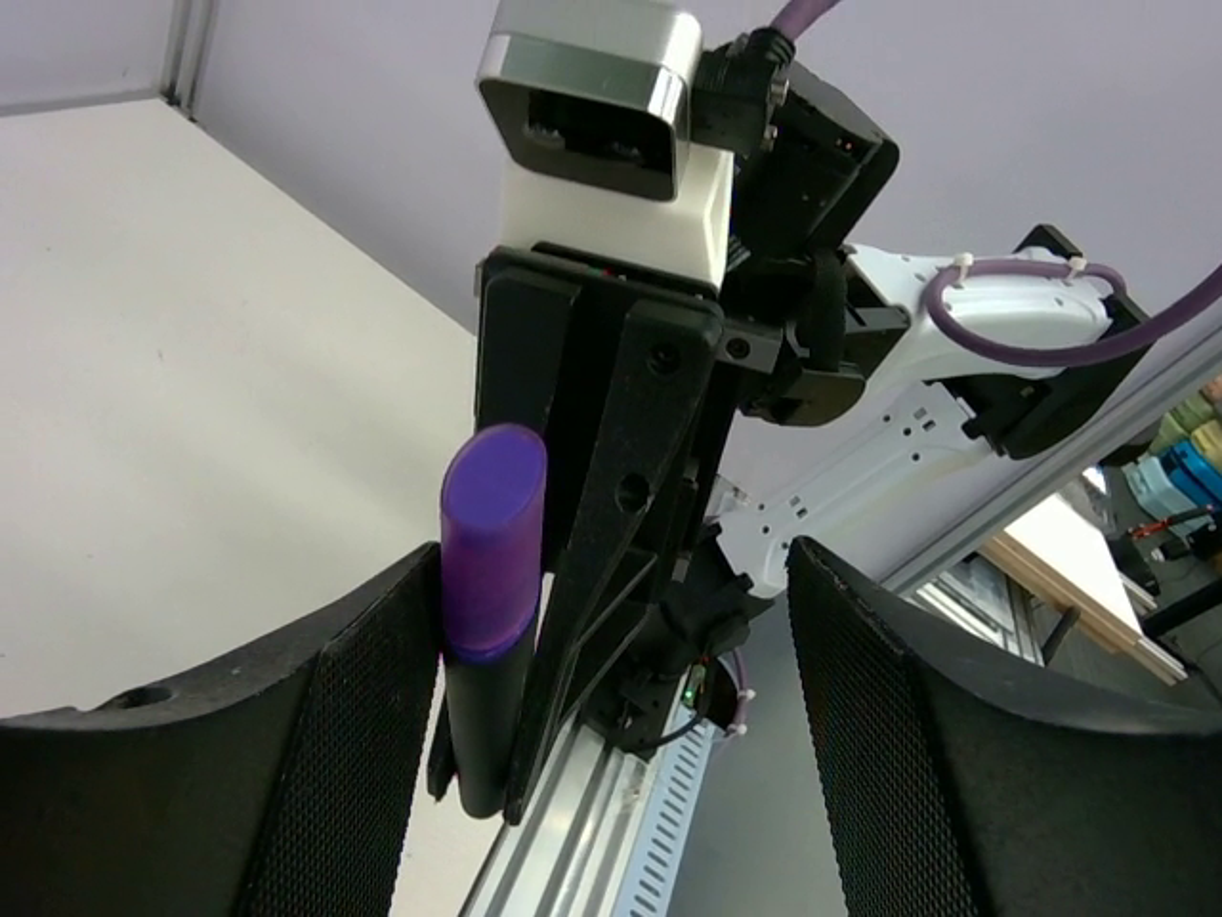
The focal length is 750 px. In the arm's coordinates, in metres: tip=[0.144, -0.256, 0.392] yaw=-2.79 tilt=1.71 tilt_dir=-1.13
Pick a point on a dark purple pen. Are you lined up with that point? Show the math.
Dark purple pen: pixel (493, 486)
Spot straight below the gripper: (527, 657)
Error right in the picture ≈ -0.033 m
Error up in the picture ≈ -0.019 m (measured parallel to the ground, though from here the point appears above the landing spot)
Picture right, in the arm's axes = (cos(yaw), sin(yaw)) = (cos(-2.79), sin(-2.79)) = (-0.939, -0.344)
Picture up, in the arm's axes = (-sin(yaw), cos(yaw)) = (0.344, -0.939)
Move = error right × picture right + error up × picture up = -0.033 × (-0.939, -0.344) + (-0.019) × (0.344, -0.939) = (0.024, 0.029) m
Target = tip + move = (0.144, -0.256) + (0.024, 0.029) = (0.168, -0.227) m
Distance to move = √(0.024² + 0.029²) = 0.038 m
Lined up (within 0.02 m)? 0.038 ≥ 0.02, so no
